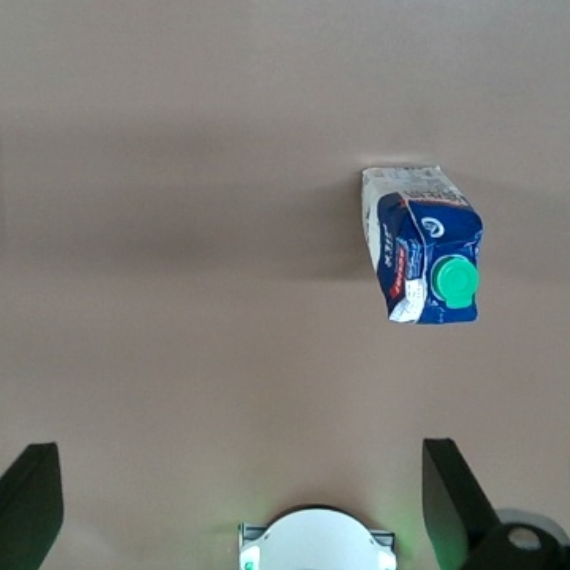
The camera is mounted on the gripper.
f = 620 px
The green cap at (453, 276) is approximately 31 mm in width.
